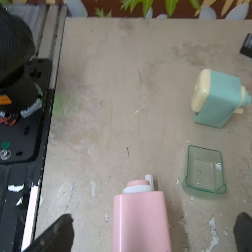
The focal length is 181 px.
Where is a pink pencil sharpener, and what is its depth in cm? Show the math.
Position in the image: (140, 230)
Edge pixels: (112, 228), (168, 224)
Apparent span = √((168 - 112)² + (228 - 224)²) = 56 px
Physical span ≈ 5.2 cm
Distance from the camera = focal length · physical span / apparent span = 181 · 5.2 / 56 = 16.8 cm
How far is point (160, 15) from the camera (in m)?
0.545
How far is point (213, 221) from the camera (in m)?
0.247
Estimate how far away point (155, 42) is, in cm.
43.8
